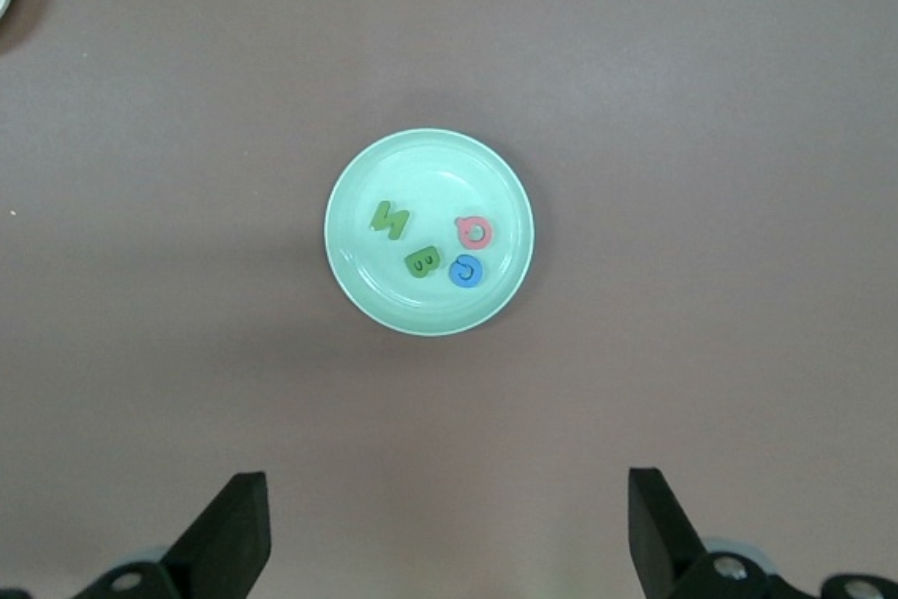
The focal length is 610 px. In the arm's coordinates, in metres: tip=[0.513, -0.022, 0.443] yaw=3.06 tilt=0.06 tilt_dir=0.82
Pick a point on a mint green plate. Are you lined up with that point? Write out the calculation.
Mint green plate: at (430, 223)
Where the gripper would land: (491, 245)
Offset right in the picture ≈ -0.059 m
Offset up in the picture ≈ 0.021 m
Picture right, in the arm's axes = (cos(yaw), sin(yaw)) = (cos(3.06), sin(3.06)) = (-0.997, 0.082)
Picture up, in the arm's axes = (-sin(yaw), cos(yaw)) = (-0.082, -0.997)
Move = offset right × picture right + offset up × picture up = -0.059 × (-0.997, 0.082) + 0.021 × (-0.082, -0.997) = (0.057, -0.026) m
Goal = tip + move = (0.513, -0.022) + (0.057, -0.026) = (0.570, -0.048) m
Distance to move = √(0.057² + (-0.026)²) = 0.063 m
Lined up (within 0.02 m)? 0.063 ≥ 0.02, so no
